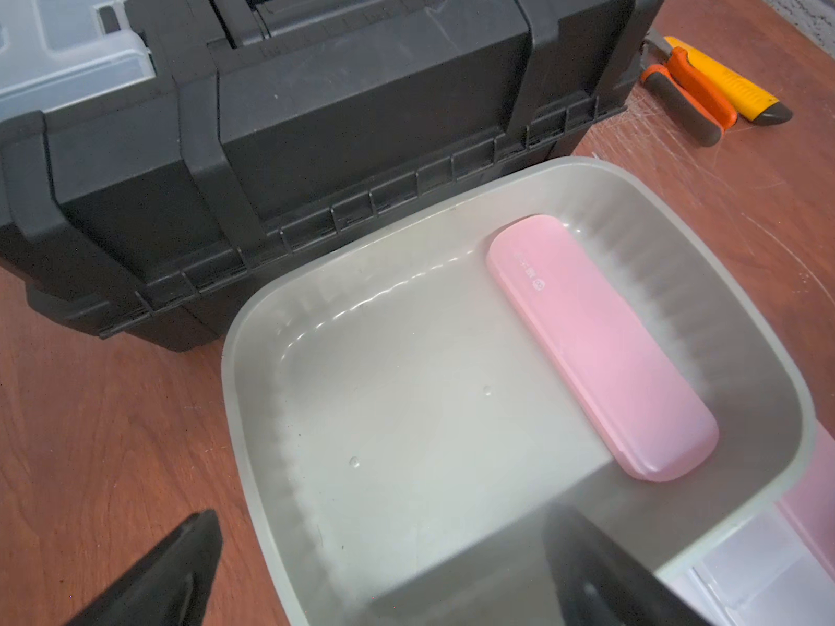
Q1. Before grasping the storage box @ (x=318, y=116), what lateral and vertical alignment move is needed?
A1. Left by 32 millimetres, then up by 95 millimetres

Q2. Forward distance along the tool axis, fingertips to the storage box @ (x=318, y=116)?
A2. Approx. 126 millimetres

